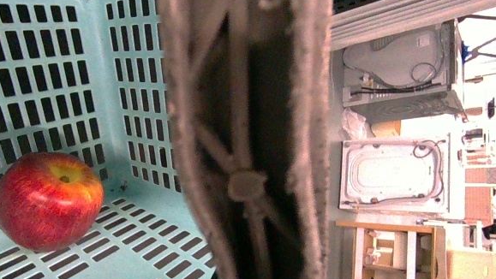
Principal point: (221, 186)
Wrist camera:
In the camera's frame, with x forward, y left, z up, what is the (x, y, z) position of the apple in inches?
(9.5, 4.8, -0.4)
